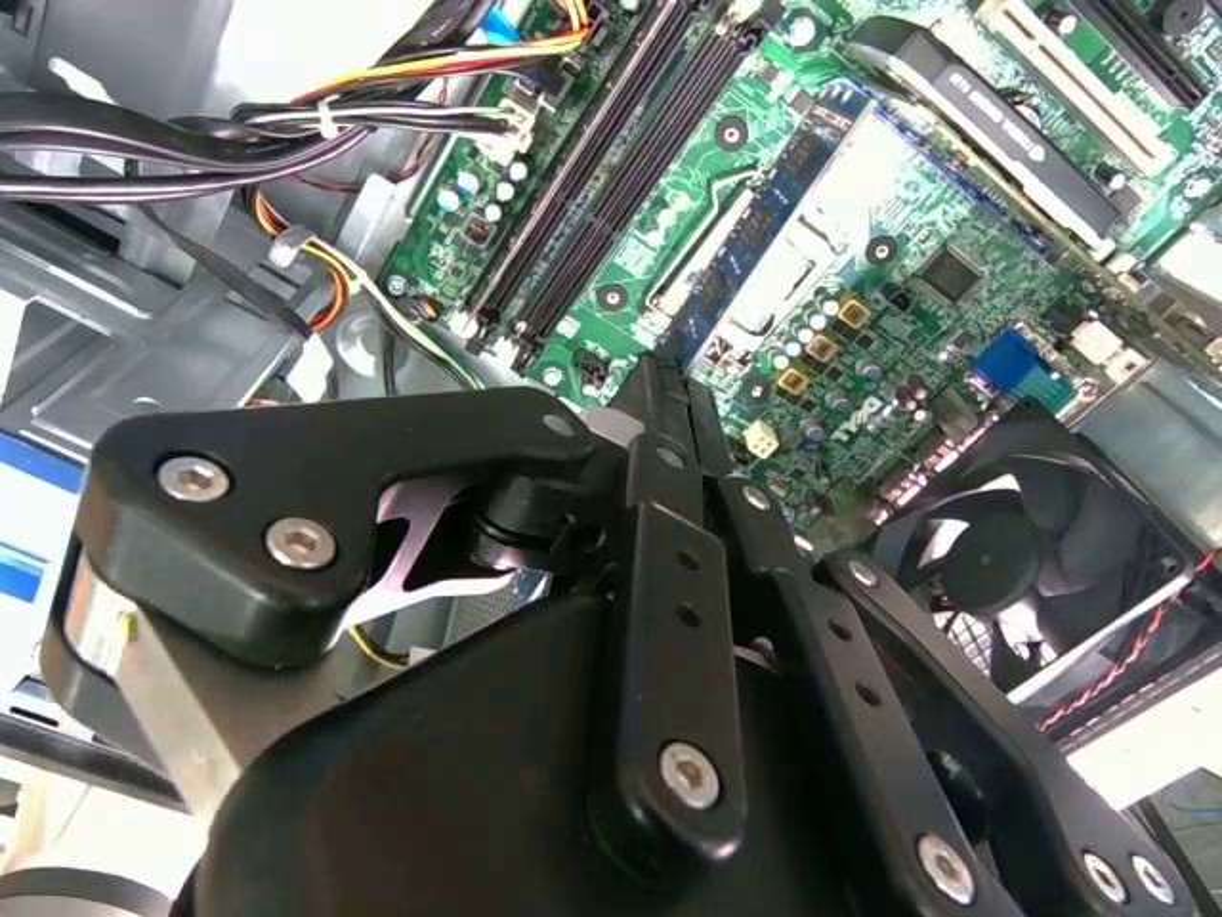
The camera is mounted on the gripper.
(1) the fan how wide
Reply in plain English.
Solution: Maybe 62 mm.
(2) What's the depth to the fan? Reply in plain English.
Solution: Roughly 240 mm from the viewpoint.
